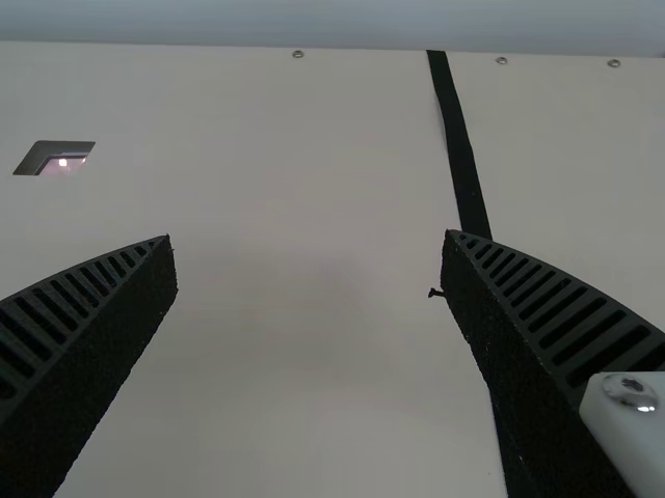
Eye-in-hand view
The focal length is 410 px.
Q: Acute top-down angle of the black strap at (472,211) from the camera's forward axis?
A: 2°
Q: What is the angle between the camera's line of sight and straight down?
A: 36°
